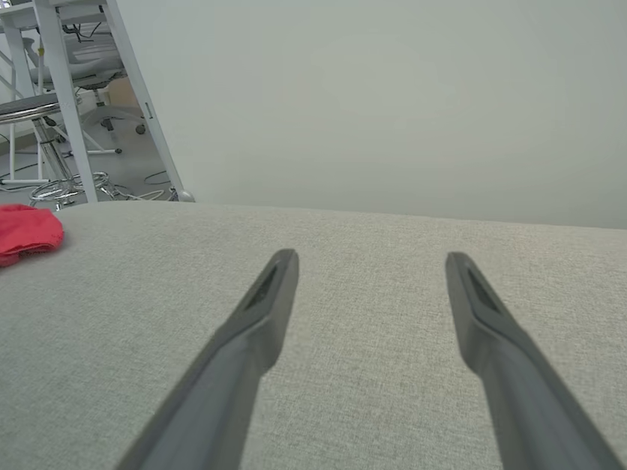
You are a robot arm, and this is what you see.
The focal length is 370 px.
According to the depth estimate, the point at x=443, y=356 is 25 centimetres from the camera.
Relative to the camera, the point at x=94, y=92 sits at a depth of 277 centimetres.
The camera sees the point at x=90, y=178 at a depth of 132 centimetres.
